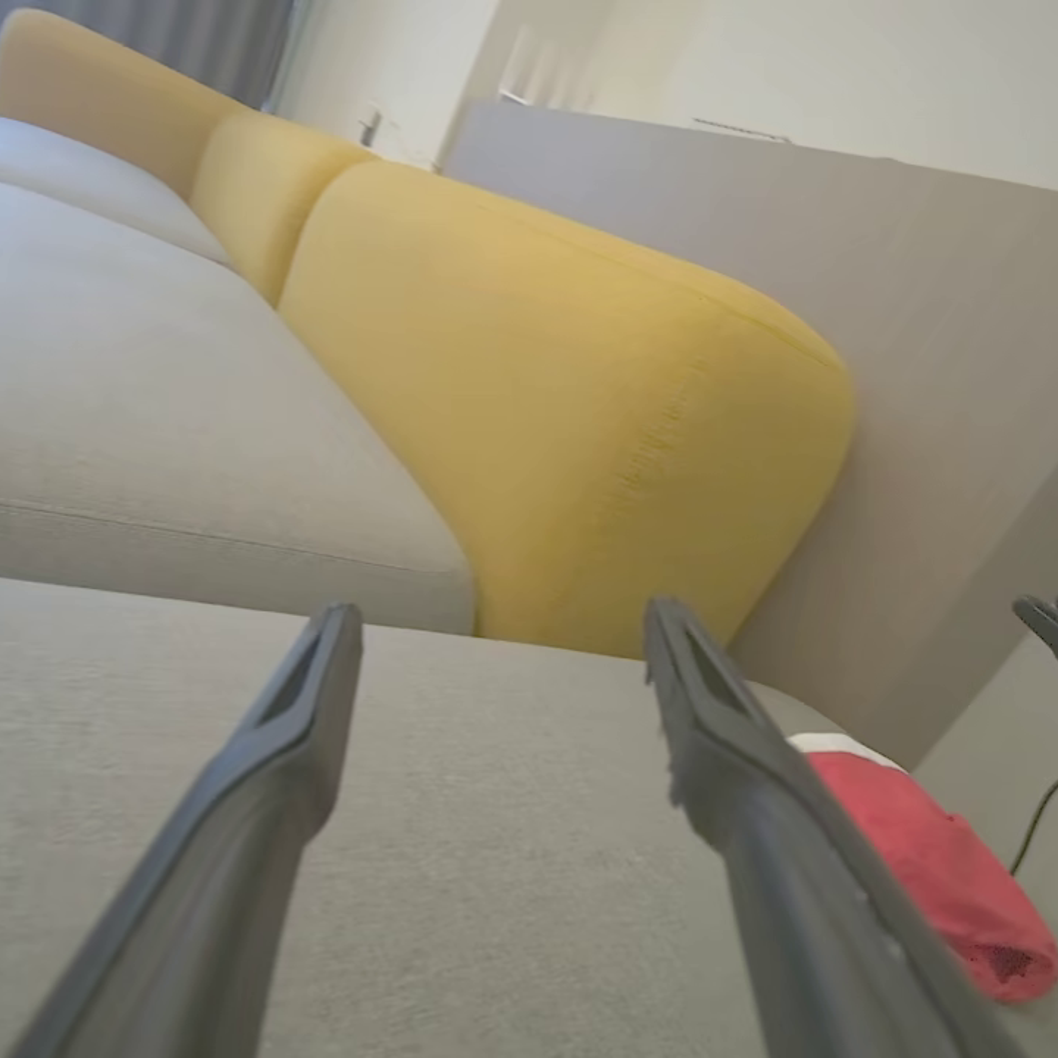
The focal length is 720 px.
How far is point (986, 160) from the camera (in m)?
0.984
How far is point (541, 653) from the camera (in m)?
0.513
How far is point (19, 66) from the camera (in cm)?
210.2
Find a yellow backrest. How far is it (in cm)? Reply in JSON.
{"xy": [598, 394], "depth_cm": 66.9}
